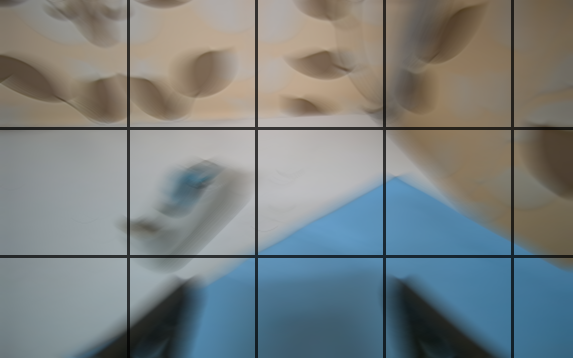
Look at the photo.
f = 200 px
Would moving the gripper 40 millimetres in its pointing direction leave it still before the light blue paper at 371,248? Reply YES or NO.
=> YES
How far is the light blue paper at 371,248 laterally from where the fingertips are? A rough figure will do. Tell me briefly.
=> Close to 88 millimetres to the right.
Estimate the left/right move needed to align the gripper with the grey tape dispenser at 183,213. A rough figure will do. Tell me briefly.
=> For the grey tape dispenser at 183,213: 111 millimetres to the left.
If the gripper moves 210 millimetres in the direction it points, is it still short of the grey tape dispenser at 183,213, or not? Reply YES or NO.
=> NO
